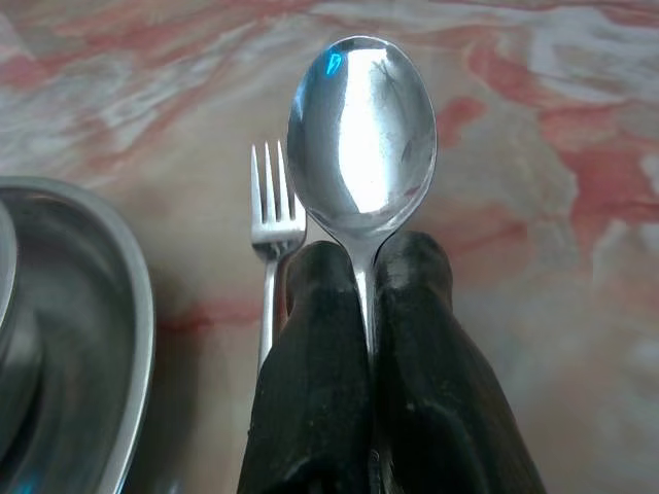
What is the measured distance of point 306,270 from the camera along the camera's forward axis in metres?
0.09

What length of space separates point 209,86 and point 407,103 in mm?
176

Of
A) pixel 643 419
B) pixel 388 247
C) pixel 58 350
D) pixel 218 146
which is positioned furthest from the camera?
pixel 218 146

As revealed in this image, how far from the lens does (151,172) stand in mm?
208

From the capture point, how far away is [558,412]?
0.12 meters

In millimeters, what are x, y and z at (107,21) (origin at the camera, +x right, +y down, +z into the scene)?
(-176, -178, 326)

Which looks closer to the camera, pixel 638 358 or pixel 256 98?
pixel 638 358

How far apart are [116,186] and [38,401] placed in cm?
10.9

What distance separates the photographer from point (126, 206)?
0.642ft

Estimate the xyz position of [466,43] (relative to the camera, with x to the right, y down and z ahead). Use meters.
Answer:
(0.077, -0.116, 0.236)

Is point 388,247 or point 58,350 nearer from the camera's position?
point 388,247

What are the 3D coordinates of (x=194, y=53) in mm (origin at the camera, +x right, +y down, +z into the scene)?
(-91, -128, 275)

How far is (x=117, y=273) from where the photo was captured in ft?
0.46

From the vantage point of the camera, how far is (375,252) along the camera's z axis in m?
0.10

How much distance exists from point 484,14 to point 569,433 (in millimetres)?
236

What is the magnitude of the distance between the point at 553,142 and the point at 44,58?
1.122 ft

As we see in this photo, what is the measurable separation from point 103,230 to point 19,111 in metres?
0.19

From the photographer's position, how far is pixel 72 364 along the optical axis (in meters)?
0.14

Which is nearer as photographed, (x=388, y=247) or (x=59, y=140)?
(x=388, y=247)

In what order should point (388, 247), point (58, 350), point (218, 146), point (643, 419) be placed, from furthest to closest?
point (218, 146), point (58, 350), point (643, 419), point (388, 247)

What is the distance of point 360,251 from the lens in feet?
0.34

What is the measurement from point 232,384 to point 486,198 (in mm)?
119

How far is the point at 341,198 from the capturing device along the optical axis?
10.8cm
